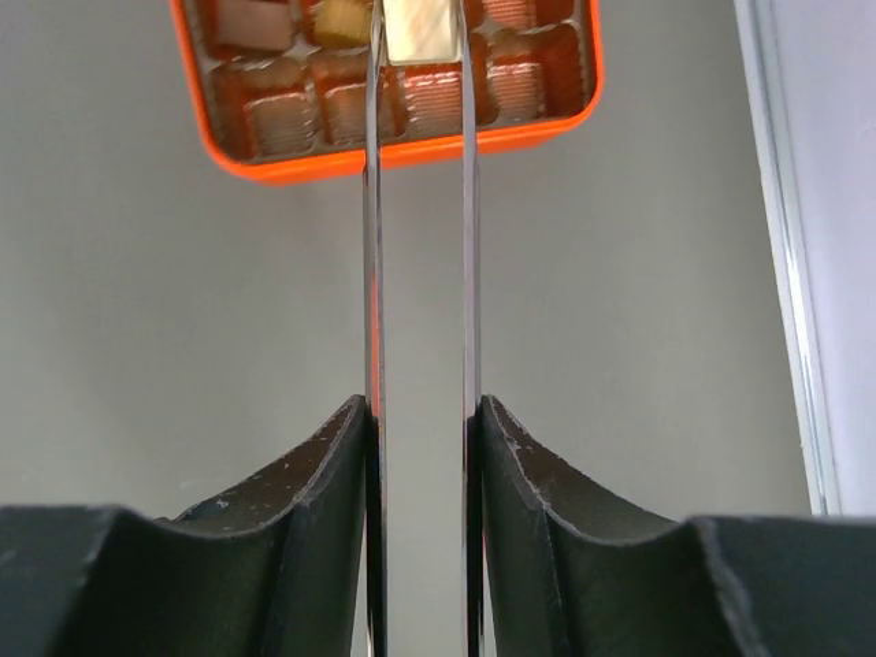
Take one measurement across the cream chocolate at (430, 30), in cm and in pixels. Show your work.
Physical size ≈ 2.0 cm
Endpoints: (387, 33), (458, 29)
Apparent size = sqrt((458 - 387)^2 + (33 - 29)^2) = 71 px
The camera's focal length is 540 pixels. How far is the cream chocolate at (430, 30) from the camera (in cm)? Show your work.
Depth = focal length * physical size / apparent size = 540 * 2.0 / 71 = 15.2 cm
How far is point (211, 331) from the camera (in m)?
0.300
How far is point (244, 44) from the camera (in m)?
0.254
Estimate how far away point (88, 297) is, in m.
0.288
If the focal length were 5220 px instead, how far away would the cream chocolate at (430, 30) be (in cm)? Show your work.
Depth = focal length * physical size / apparent size = 5220 * 2.0 / 71 = 147.0 cm
